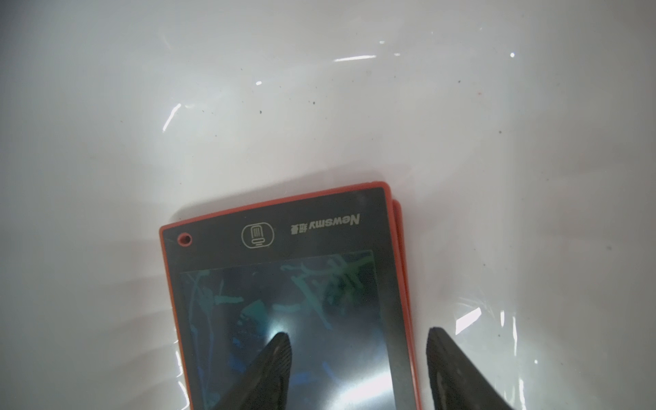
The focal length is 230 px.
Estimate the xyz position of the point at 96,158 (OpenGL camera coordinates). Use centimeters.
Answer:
(-12.1, 2.4, -11.6)

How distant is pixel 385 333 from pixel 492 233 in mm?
65

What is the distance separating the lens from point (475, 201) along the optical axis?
10.5cm

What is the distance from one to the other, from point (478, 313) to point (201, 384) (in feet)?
0.514

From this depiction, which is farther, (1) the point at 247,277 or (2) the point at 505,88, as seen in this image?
(1) the point at 247,277

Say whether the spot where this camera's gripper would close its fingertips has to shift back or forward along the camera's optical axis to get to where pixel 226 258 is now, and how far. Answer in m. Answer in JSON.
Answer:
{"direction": "forward", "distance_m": 0.027}

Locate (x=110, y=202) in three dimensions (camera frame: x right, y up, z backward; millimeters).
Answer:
(-119, 4, -121)

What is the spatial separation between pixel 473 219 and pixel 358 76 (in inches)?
3.26

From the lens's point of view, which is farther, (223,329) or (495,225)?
(223,329)

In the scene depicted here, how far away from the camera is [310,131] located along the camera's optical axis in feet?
0.384

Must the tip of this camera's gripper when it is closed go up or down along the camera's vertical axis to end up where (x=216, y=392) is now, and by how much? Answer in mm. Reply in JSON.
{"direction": "down", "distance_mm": 47}

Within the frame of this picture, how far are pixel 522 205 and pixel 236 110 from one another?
0.468ft

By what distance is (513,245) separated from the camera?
0.103m

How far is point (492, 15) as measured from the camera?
0.312ft

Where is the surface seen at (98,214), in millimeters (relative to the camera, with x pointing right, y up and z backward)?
(-125, -2, -121)

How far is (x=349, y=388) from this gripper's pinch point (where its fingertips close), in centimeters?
3.5

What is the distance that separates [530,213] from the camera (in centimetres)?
9.9

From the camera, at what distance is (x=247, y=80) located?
11.8cm

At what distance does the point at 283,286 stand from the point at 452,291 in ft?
0.278

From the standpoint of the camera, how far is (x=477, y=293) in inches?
4.36

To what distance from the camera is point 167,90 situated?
0.389 ft

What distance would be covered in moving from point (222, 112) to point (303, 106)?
0.044 metres

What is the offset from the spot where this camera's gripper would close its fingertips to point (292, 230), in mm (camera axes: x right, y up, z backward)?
(-21, 41, -17)

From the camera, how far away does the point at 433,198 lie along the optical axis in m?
0.109
